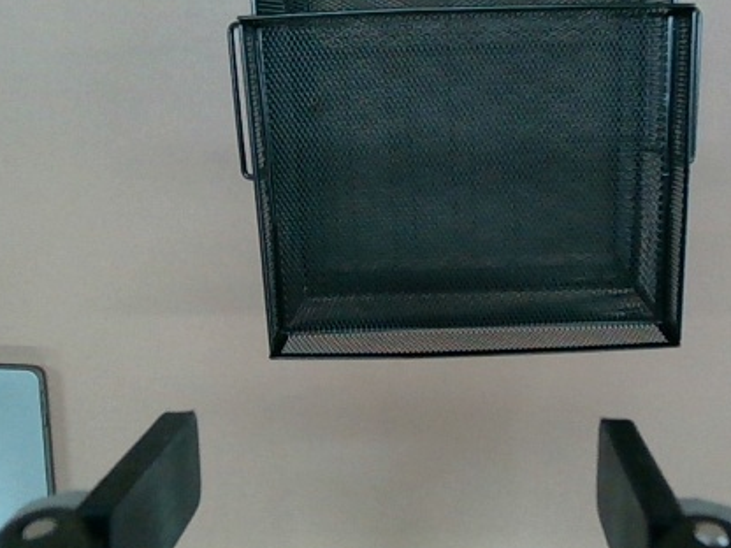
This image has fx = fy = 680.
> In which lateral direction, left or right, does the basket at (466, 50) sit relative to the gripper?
right
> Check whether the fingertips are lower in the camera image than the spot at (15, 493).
nope
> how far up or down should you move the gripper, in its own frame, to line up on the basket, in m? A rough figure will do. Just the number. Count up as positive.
0.12
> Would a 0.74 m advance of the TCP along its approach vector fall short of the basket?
nope
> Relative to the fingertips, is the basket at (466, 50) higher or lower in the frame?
higher
